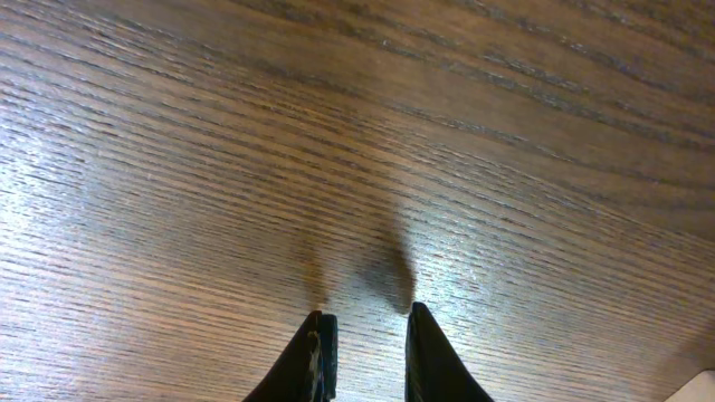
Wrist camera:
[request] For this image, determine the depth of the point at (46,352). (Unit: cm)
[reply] approx. 9.8 cm
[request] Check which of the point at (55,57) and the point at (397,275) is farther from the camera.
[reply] the point at (397,275)
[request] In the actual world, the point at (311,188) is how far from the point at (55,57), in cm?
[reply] approx. 5.2 cm
